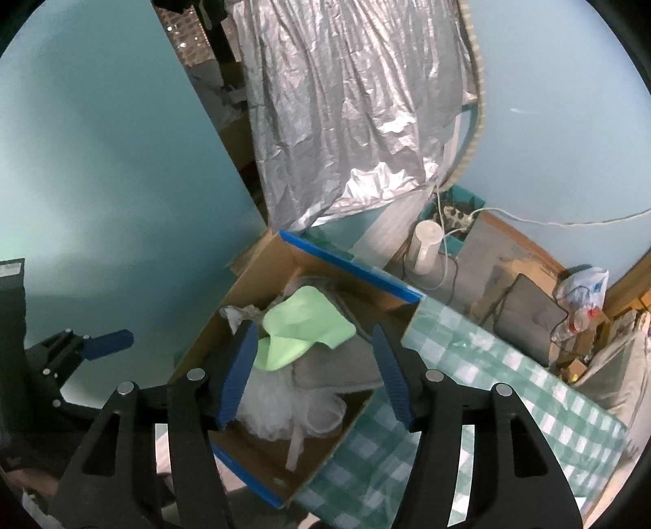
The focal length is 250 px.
dist the point at (427, 217) to the point at (181, 71) (m) = 1.191
lens-to-point at (302, 287) distance (m) = 0.333
d(the point at (274, 49), the point at (302, 287)) (m) = 0.332
